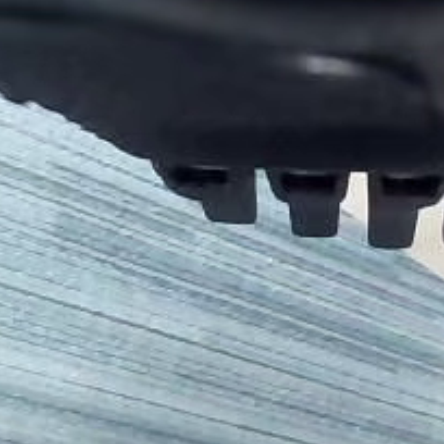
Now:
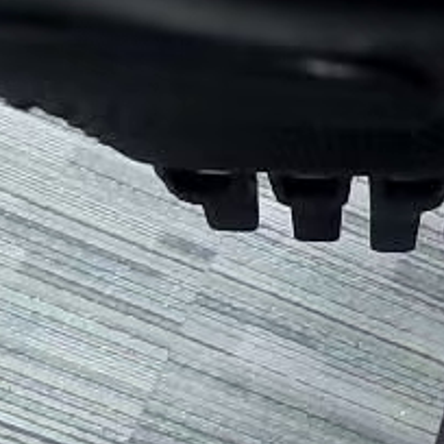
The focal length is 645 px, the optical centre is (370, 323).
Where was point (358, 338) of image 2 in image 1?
[16, 298]
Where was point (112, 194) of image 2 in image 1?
out of view
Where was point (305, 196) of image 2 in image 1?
on the gripper
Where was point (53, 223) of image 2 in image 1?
out of view
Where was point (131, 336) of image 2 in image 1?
out of view
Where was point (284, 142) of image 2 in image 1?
on the gripper
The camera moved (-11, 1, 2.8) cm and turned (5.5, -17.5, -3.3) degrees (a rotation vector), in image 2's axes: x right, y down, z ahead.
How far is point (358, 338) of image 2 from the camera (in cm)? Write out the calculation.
In image 1: (16, 298)
Lens distortion: small
With the camera's turn undone = (16, 298) rotated by (-5.5, 17.5, 3.3) degrees = (242, 347)
Parallax in x = 242 − 358 = -116 px
Pixels from centre = 242 − 370 = -128 px
Depth = (focal length × move right − pixels from centre × move ahead) / parallax = (645 × (-11) − (-128) × 2.8) / (-116) = (-7095 − (-358.4)) / (-116) = -6736.6 / (-116) = 58.1 cm
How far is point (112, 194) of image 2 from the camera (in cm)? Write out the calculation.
In image 1: out of view, so can't triangulate
Depth ≈ 57.7 cm
